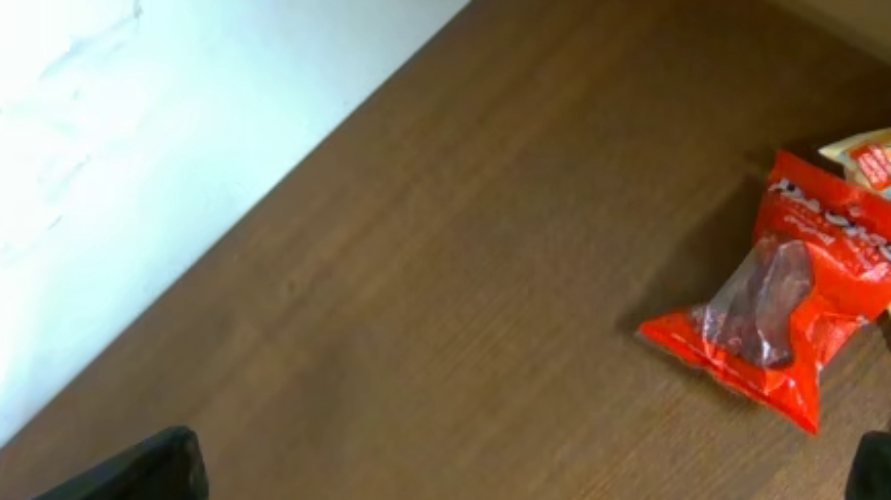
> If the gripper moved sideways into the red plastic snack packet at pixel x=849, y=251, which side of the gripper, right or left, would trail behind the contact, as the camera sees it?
left
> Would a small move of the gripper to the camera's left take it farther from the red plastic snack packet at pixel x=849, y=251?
yes
